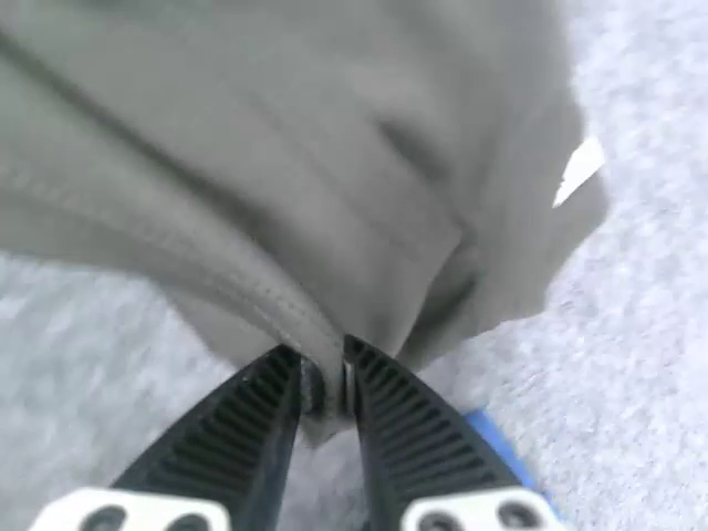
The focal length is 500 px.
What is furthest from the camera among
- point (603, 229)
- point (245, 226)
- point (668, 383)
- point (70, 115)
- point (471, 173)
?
point (668, 383)

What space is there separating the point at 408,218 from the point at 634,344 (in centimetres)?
15.3

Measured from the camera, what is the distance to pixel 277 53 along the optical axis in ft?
0.430

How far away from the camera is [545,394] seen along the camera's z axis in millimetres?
227

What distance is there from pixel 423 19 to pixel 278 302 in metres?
0.090

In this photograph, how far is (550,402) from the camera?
23.0 centimetres

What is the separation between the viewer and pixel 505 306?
0.192 m

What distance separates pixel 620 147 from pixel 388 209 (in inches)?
4.26

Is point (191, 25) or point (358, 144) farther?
point (358, 144)

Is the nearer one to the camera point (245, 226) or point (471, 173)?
point (245, 226)

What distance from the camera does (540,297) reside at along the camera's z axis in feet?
0.672

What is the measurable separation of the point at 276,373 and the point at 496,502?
57 mm

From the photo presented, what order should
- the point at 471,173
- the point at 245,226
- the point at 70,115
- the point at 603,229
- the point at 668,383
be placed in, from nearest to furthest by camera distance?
1. the point at 70,115
2. the point at 245,226
3. the point at 471,173
4. the point at 603,229
5. the point at 668,383

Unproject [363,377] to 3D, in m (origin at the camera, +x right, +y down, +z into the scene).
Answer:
(0.000, 0.025, 0.113)

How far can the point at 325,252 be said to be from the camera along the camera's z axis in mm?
149

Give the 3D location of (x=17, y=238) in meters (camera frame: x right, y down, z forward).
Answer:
(-0.084, -0.007, 0.120)

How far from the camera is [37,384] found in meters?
0.135

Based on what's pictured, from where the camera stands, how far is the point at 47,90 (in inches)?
4.45

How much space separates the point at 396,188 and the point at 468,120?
3.2 centimetres

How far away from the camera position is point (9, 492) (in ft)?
0.459

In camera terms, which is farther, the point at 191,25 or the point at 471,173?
the point at 471,173

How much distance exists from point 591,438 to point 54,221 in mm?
250

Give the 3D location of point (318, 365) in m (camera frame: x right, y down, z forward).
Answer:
(-0.012, 0.026, 0.128)
